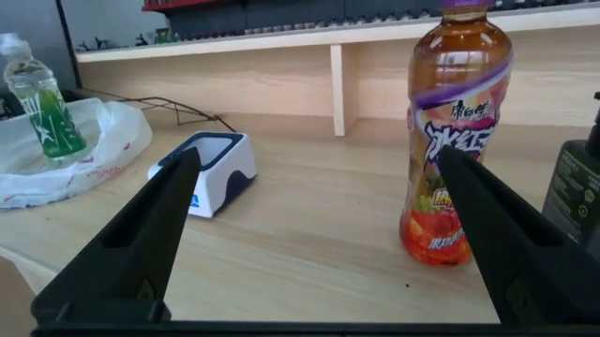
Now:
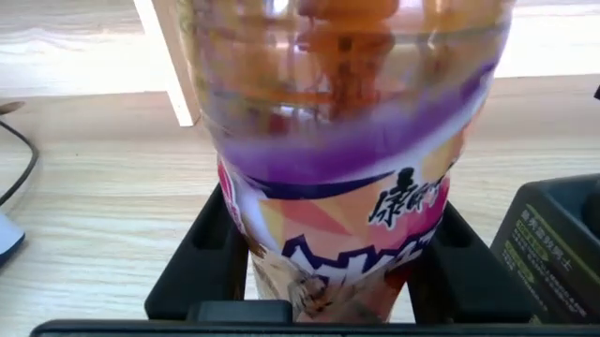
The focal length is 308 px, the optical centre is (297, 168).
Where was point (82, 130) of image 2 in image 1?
[270, 132]
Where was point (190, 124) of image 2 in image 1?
[342, 134]
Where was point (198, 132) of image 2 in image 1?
[345, 140]
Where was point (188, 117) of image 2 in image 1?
[342, 130]
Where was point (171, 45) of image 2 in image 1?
[343, 83]
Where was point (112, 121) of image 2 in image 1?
[287, 129]
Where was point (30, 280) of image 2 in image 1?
[263, 194]
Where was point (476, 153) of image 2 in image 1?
hidden
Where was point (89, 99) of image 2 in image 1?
[269, 116]
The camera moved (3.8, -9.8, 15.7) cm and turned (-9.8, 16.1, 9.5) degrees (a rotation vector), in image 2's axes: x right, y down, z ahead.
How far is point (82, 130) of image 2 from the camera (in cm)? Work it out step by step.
In image 1: (270, 132)
Lens distortion: small
Without the rotation = (270, 132) rotated by (9.8, -16.1, -9.5) degrees = (164, 85)
Disparity in x = 164 - 82 = 82 px
Pixels from centre = 164 - 297 = -133 px
Depth = (focal length * move right - pixels from centre * move ahead) / disparity = (308 * 3.8 - (-133) * 15.7) / 82 = (1170.4 - (-2088.1)) / 82 = 3258.5 / 82 = 39.7 cm
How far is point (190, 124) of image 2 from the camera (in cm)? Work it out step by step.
In image 1: (342, 134)
Lens distortion: small
Without the rotation = (342, 134) rotated by (9.8, -16.1, -9.5) degrees = (244, 79)
Disparity in x = 244 - 190 = 54 px
Pixels from centre = 244 - 297 = -53 px
Depth = (focal length * move right - pixels from centre * move ahead) / disparity = (308 * 3.8 - (-53) * 15.7) / 54 = (1170.4 - (-832.1)) / 54 = 2002.5 / 54 = 37.1 cm
